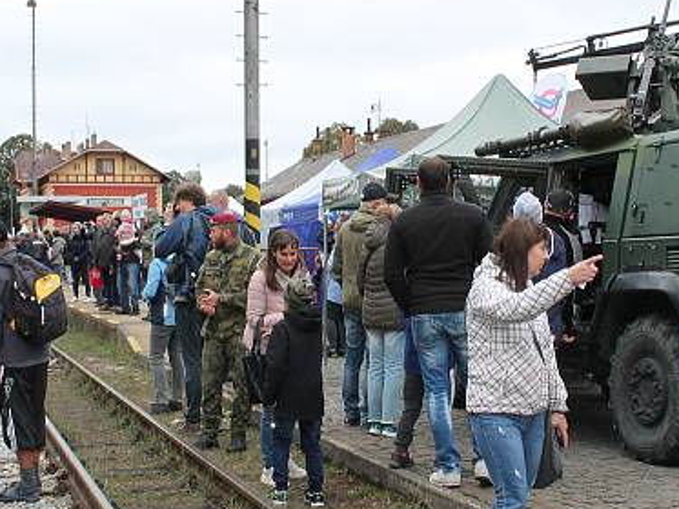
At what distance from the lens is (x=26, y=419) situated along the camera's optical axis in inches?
329

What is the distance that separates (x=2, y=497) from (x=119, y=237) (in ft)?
45.7

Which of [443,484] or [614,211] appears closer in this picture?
[443,484]

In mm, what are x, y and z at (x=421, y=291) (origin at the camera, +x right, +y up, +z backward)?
(490, -223, -7520)

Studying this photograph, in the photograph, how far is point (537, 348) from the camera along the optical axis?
5.44 m

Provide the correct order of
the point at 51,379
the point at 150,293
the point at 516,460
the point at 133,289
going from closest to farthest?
the point at 516,460
the point at 150,293
the point at 51,379
the point at 133,289

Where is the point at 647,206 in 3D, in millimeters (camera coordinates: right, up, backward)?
(2148, 337, -8745)

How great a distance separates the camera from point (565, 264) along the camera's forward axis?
8754mm

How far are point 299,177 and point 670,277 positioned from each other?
62.8 metres

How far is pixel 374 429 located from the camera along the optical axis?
32.5 ft

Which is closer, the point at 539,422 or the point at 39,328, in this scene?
the point at 539,422

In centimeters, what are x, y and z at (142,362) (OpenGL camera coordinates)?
(-262, -145, -1691)

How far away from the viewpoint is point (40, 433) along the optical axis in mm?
8444

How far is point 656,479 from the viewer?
7802 millimetres

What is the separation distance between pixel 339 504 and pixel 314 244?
471 inches

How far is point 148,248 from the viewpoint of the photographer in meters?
21.0

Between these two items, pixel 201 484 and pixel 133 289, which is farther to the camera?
pixel 133 289

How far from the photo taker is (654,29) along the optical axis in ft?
36.5

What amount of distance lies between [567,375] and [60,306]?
13.5ft

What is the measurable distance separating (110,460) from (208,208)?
245cm

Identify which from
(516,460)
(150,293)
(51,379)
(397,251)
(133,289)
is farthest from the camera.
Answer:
(133,289)

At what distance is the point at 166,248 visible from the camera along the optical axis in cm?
1082

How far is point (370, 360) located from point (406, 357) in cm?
133
